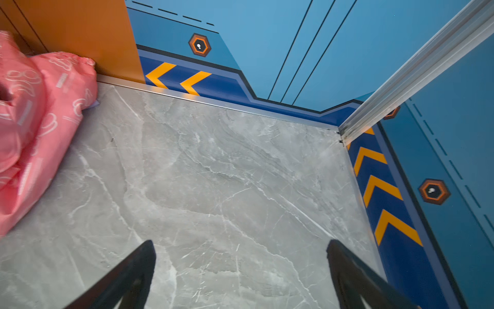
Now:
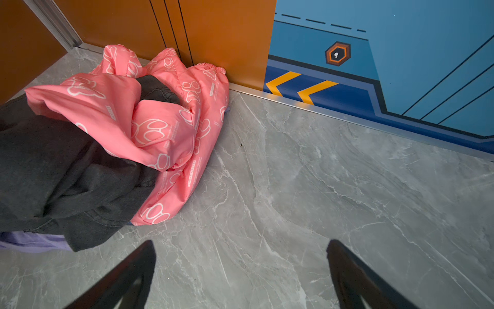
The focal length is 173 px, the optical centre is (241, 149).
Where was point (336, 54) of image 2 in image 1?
[198, 45]
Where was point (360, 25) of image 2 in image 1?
[207, 18]
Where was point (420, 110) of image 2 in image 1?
[278, 94]
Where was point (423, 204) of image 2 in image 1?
[280, 167]
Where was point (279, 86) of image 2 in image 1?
[160, 78]
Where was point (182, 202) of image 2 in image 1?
[8, 214]
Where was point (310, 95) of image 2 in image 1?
[193, 86]
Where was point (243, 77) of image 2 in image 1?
[118, 69]
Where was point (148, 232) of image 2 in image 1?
out of view
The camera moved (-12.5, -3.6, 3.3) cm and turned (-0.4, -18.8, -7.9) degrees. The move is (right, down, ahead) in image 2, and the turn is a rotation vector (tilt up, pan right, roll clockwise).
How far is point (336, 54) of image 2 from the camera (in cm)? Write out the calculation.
Match in image 1: (198, 45)
Lens distortion: small, but non-square pixels can throw off triangulation
Depth ≈ 33.9 cm
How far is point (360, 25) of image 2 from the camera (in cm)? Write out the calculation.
Match in image 1: (207, 18)
Lens distortion: small, but non-square pixels can throw off triangulation
Depth ≈ 29.1 cm
